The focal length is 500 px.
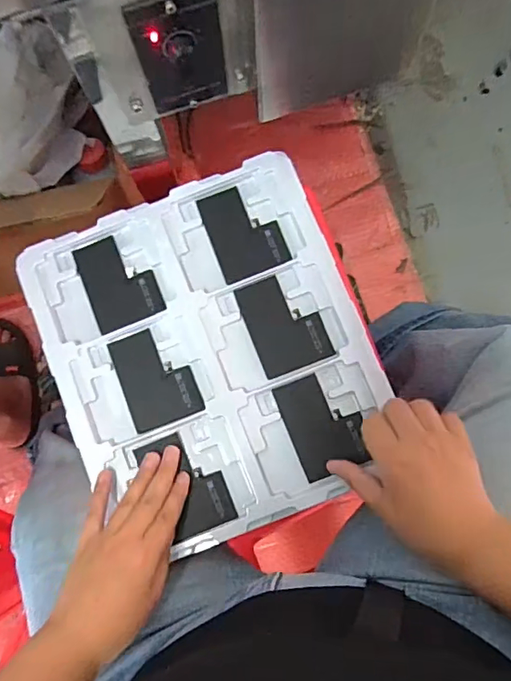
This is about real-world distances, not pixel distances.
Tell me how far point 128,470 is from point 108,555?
0.090m

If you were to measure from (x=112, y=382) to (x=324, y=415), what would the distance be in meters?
0.198

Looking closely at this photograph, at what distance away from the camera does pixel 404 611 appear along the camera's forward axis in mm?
297

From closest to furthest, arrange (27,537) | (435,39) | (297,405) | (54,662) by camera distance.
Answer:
(54,662) → (297,405) → (27,537) → (435,39)

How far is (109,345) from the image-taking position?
1.527ft

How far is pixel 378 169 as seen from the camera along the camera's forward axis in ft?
3.370

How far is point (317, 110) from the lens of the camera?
102.8cm

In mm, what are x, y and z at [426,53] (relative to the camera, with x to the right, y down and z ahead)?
(354, -594, 1099)

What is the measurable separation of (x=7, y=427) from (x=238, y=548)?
1.628ft

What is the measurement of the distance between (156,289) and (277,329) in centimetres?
12.0

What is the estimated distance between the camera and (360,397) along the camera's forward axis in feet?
1.473

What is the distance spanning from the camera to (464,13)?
1094 mm

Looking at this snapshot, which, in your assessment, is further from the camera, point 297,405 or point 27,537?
point 27,537

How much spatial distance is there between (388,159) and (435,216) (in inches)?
5.81

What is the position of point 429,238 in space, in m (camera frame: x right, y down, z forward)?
(0.343, -0.199, 1.021)

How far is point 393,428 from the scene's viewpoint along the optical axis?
37.1cm

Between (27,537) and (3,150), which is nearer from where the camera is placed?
(27,537)

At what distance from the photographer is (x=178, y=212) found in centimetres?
48.4

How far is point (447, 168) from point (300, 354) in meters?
0.743

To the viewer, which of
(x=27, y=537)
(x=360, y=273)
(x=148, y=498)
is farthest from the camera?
(x=360, y=273)

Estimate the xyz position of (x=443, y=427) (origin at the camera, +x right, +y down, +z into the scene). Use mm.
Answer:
(138, 65, 372)

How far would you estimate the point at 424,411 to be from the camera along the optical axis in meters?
0.385

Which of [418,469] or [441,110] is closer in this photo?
[418,469]
